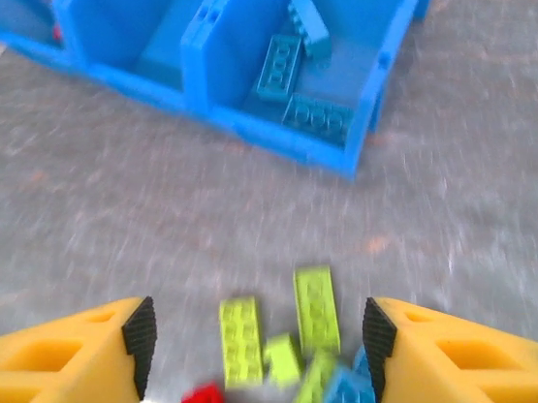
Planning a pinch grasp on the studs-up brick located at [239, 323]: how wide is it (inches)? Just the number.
1.3
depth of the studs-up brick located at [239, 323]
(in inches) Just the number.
12.7
